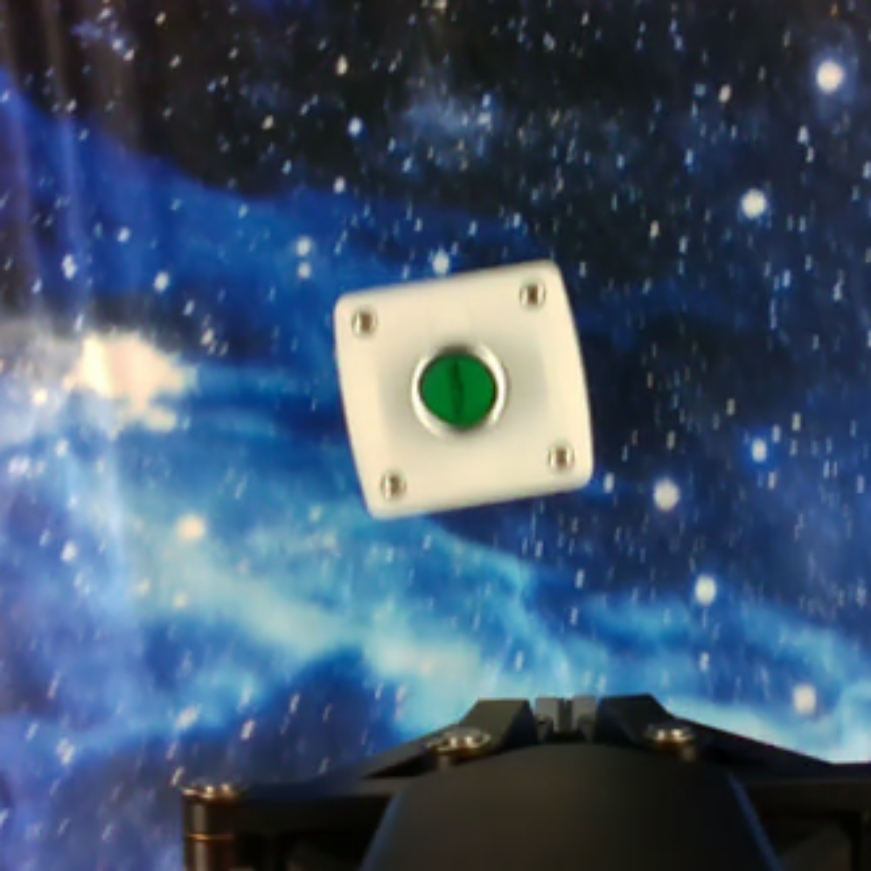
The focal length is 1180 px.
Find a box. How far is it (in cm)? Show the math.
Location: (510, 321)
Edges: (344, 411), (584, 370)
Apparent span = sqrt((584 - 344)**2 + (411 - 370)**2) = 243 px
Actual span ~ 7.7 cm
Depth = focal length * actual span / apparent span = 1180 * 7.7 / 243 = 37.4 cm
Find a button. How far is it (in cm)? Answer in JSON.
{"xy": [455, 386], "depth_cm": 36.2}
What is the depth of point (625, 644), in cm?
44.6
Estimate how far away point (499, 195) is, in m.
0.44
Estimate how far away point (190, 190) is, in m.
0.44
